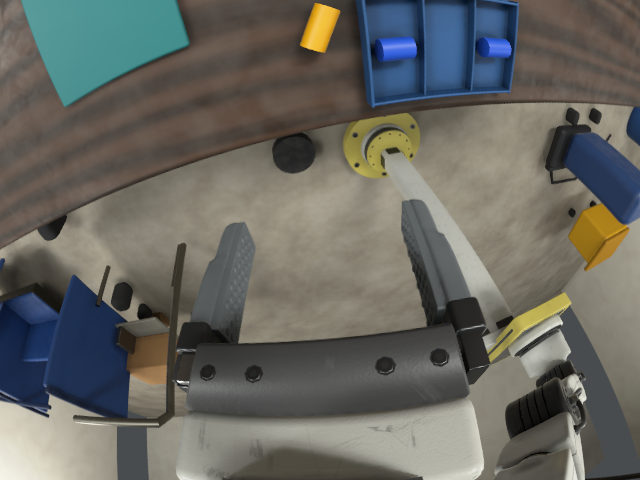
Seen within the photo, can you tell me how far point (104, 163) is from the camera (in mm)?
308

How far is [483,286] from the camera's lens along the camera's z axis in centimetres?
68.2

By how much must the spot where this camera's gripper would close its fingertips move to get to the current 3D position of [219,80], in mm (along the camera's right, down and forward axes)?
(-114, -171, 149)

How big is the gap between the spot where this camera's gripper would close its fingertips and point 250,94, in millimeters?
248

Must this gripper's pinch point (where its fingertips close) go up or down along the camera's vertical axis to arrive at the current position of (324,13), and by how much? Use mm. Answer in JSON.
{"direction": "up", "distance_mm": 216}

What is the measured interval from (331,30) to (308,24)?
24 millimetres

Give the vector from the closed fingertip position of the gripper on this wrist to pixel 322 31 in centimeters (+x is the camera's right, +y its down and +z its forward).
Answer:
(0.1, -20.1, 11.0)

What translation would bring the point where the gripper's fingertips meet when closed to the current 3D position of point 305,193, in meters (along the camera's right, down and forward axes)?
(-0.072, -0.218, 1.269)

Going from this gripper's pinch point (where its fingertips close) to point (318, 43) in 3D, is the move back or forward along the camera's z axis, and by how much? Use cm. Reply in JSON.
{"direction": "forward", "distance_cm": 11.9}

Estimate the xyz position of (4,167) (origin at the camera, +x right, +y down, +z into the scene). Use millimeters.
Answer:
(-479, -110, 244)

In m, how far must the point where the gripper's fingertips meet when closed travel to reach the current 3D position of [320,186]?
1.281

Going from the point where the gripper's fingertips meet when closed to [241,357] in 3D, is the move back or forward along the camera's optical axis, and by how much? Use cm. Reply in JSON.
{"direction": "back", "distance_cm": 6.2}

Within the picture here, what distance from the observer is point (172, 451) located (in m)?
3.987

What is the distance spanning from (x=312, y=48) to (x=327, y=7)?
4.7 centimetres

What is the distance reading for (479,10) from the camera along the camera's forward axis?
0.248m

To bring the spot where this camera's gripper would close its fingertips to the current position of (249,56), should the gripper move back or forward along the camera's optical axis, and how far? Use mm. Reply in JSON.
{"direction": "forward", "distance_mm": 137}

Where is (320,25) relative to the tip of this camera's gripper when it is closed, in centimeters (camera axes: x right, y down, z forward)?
(-0.1, -20.6, 10.5)

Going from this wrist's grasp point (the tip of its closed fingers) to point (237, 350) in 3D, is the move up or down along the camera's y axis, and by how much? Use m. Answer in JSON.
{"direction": "down", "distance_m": 0.036}

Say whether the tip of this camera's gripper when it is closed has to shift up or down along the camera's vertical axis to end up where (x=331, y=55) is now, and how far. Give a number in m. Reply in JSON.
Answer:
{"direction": "up", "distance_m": 0.201}

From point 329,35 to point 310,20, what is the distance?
26 mm
